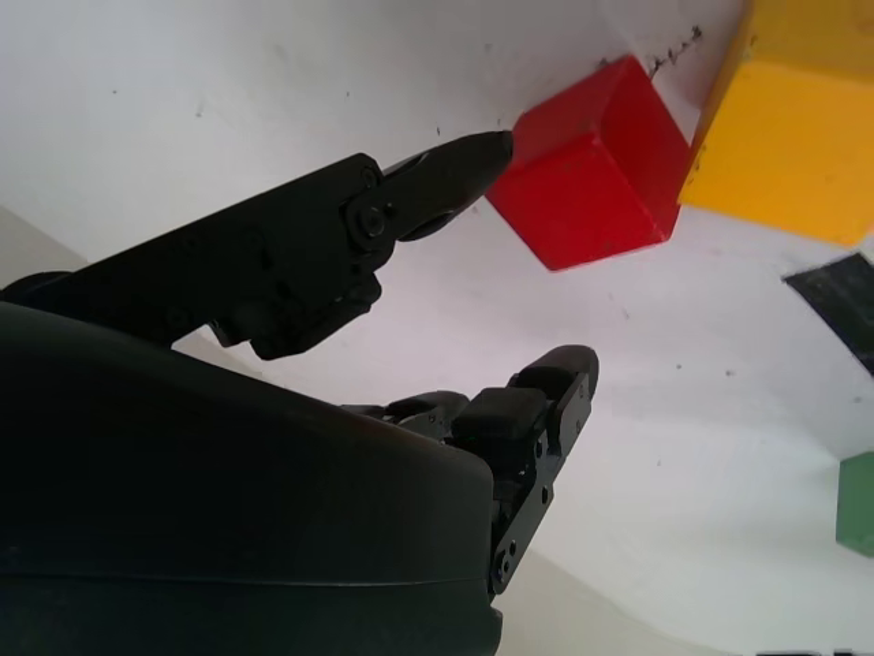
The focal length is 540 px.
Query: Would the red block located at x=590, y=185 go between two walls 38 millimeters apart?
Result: No
